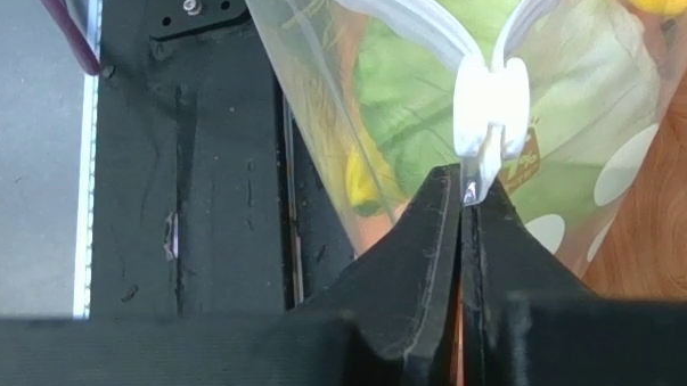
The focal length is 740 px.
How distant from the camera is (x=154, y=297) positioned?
427 mm

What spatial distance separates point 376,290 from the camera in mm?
88

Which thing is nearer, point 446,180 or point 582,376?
point 582,376

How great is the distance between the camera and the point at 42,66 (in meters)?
0.501

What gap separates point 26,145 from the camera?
49.0cm

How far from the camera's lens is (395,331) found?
0.075 metres

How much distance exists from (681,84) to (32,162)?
1.262 feet

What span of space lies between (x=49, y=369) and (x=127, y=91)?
0.451 meters

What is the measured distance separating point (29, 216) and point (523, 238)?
1.402 feet

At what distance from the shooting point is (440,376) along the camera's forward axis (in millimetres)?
77

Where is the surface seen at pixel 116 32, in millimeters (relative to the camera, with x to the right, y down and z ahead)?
(-141, -103, 481)

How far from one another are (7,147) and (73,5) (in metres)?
0.100

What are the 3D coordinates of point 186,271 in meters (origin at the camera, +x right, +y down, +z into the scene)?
(-0.083, 0.041, 0.424)

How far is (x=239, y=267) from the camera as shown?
414 mm

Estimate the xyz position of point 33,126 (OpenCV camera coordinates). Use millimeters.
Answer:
(-191, -43, 491)

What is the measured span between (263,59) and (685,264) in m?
0.258

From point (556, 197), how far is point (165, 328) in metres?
0.155

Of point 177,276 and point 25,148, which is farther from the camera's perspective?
point 25,148

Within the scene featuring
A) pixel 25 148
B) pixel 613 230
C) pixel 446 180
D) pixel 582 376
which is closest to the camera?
pixel 582 376

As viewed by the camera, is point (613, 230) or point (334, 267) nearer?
point (613, 230)

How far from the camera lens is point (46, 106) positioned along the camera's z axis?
1.613 feet

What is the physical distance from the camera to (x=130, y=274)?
1.431ft

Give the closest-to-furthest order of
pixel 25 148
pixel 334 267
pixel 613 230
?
pixel 613 230 < pixel 334 267 < pixel 25 148
